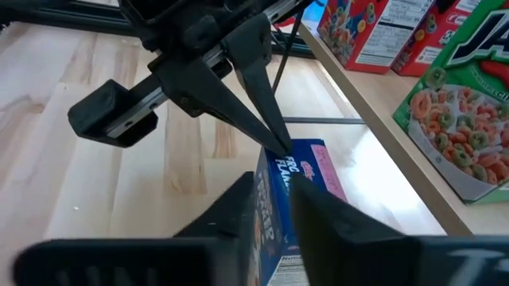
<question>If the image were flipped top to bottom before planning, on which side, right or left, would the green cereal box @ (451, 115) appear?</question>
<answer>Right.</answer>
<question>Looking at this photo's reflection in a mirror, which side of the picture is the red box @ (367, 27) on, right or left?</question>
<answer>Left.</answer>
